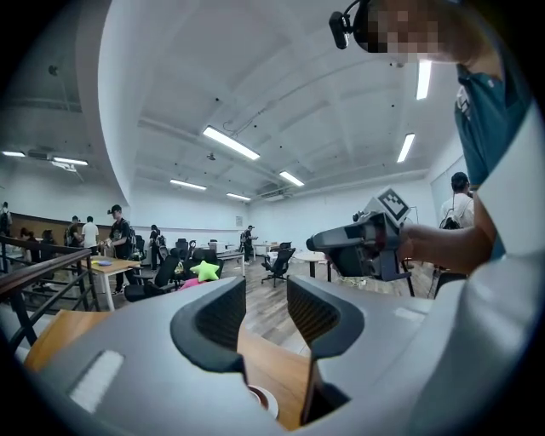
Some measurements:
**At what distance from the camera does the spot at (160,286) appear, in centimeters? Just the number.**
134.2

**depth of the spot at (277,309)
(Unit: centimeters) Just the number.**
186.6

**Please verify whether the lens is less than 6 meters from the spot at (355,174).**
Yes

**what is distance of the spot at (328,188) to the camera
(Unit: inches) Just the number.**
185.1

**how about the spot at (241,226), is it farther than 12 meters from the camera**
No

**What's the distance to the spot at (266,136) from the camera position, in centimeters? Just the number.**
315.8

